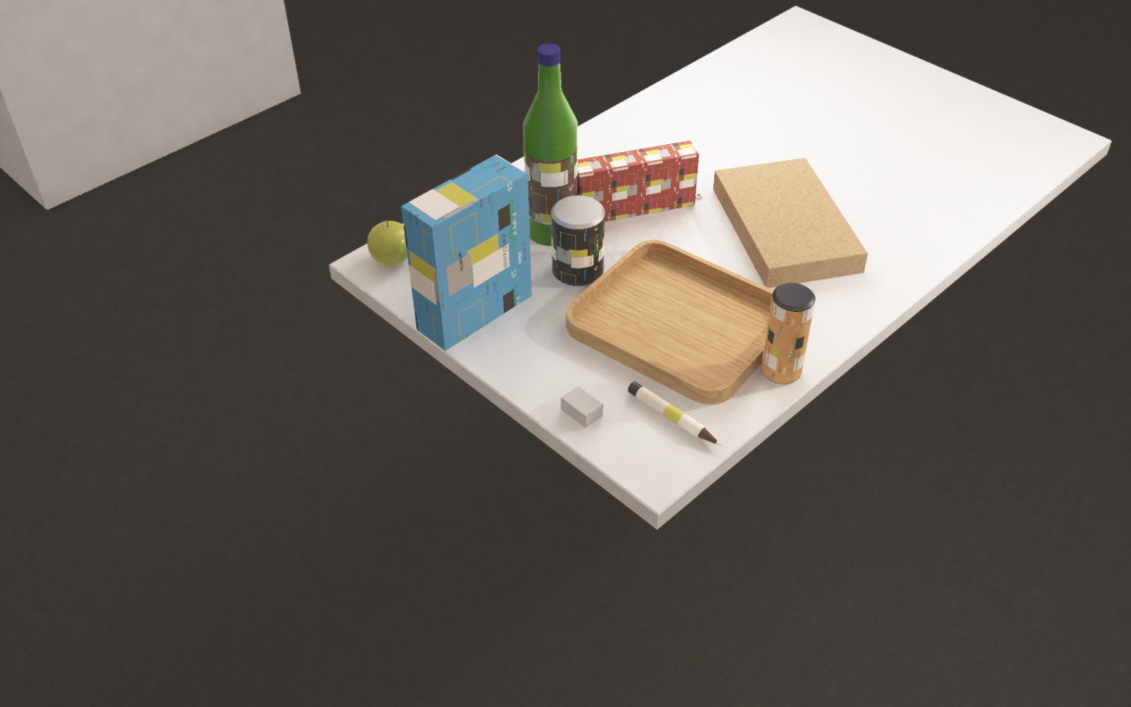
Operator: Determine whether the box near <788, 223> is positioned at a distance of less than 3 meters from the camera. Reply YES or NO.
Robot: YES
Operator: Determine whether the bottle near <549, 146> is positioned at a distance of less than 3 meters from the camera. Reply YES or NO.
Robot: YES
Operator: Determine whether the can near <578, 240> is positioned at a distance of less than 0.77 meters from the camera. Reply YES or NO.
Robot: NO
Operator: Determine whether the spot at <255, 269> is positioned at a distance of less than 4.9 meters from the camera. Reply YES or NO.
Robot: YES
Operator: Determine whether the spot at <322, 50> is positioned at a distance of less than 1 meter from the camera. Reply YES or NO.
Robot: NO
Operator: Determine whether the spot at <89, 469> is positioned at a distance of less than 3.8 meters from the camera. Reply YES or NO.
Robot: YES
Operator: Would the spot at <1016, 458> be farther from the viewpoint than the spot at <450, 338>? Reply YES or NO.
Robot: YES
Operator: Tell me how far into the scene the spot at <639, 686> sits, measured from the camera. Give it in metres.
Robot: 1.94 meters or so.
